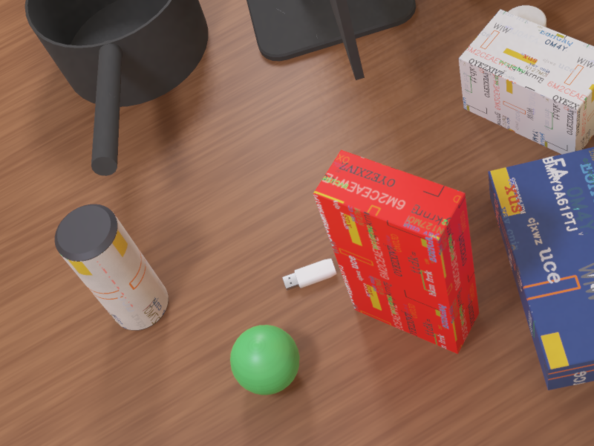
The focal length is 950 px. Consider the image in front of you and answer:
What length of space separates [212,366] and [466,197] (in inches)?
10.63

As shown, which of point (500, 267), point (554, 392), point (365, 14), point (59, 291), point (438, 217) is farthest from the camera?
point (365, 14)

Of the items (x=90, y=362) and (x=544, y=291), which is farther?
(x=90, y=362)

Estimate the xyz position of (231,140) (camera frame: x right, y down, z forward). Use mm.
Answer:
(-65, -82, 948)

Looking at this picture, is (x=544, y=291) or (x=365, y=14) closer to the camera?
(x=544, y=291)

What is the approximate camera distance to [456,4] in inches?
38.59

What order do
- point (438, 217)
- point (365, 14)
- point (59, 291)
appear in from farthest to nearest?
point (365, 14) → point (59, 291) → point (438, 217)

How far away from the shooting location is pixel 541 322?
0.731 meters

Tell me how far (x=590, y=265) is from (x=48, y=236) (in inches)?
20.02

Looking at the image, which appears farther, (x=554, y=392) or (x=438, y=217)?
(x=554, y=392)

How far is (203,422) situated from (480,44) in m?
0.408

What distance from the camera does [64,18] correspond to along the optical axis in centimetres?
104.9

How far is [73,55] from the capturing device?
3.084ft

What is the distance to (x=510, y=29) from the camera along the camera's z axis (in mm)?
852

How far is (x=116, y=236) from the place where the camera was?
2.474 ft

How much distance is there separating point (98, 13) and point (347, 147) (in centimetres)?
36.3

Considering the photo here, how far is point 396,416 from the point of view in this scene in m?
0.760

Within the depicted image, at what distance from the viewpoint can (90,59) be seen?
940mm

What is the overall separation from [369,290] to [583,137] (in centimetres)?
24.7

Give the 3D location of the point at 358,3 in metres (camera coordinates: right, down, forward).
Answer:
(0.064, -0.229, 0.996)

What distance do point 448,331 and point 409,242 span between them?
12.5 cm

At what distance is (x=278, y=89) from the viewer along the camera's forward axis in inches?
38.19

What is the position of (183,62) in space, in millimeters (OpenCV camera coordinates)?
(-118, -167, 990)
